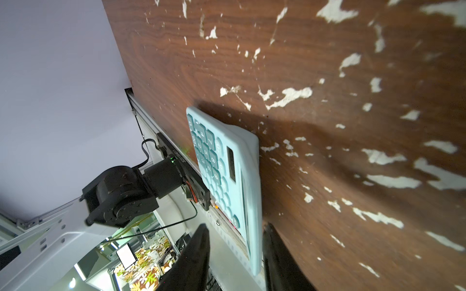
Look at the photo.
1. How much more must the gripper move forward for its fingers to be level with the calculator? A rough figure will do.
Roughly 5 centimeters.
2. how much to move the arm left or right and up or down so it lines up with the calculator
A rough figure will do.
1 centimeter to the left and 3 centimeters up.
